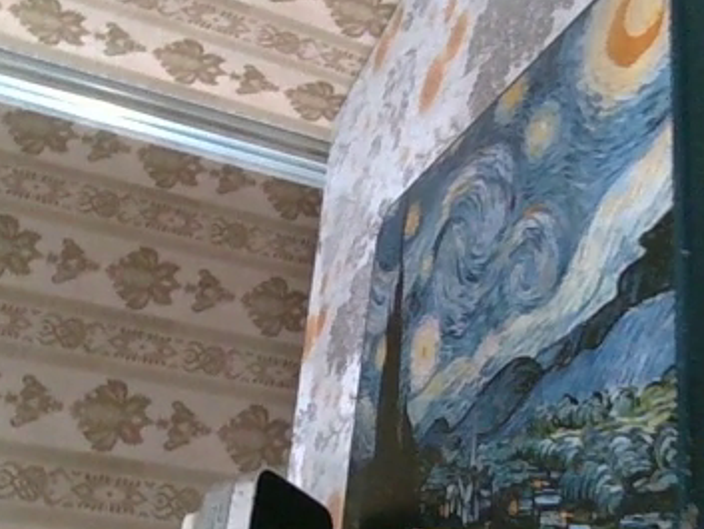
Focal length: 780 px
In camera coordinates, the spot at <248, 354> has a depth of 0.803 metres.
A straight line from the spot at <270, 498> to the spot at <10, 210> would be 0.635 metres long.
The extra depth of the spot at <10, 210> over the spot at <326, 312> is 0.106 metres.
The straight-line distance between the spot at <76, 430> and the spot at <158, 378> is 0.087 metres.
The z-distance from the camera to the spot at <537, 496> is 0.153 metres.
